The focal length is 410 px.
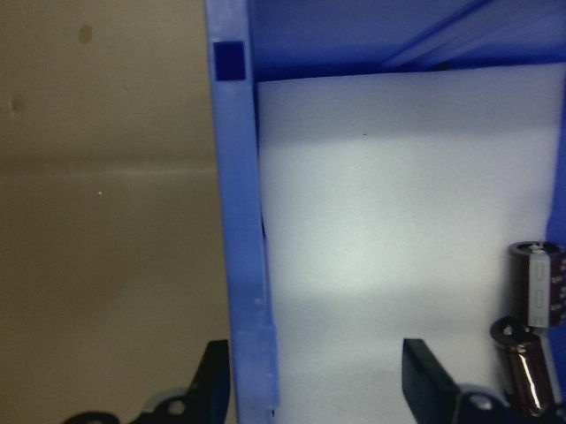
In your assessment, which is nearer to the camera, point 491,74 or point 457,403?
point 457,403

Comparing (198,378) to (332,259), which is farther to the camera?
(332,259)

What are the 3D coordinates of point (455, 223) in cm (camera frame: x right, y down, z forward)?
(10.4, 0.7, 25.2)

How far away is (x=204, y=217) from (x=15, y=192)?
0.374ft

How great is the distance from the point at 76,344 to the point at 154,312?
0.055m

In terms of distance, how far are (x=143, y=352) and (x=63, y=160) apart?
0.435 feet

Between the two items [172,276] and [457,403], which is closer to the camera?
[457,403]

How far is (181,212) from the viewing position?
25.3cm

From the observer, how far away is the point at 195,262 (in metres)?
0.258

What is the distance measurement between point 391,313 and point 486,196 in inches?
3.65

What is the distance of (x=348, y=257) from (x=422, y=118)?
93 millimetres

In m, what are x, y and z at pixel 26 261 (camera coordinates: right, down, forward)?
(-0.161, 0.031, 0.252)

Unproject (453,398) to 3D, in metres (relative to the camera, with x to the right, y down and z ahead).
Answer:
(0.046, 0.052, 0.112)

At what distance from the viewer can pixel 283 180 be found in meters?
0.241

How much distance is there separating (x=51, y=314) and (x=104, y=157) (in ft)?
0.346

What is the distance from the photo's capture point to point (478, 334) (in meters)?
0.261

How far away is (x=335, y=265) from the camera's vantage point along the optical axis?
0.253m

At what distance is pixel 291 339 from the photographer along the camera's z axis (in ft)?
0.844

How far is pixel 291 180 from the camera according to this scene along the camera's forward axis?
0.241 m

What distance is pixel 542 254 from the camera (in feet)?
0.730

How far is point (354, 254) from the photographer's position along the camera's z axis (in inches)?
9.94
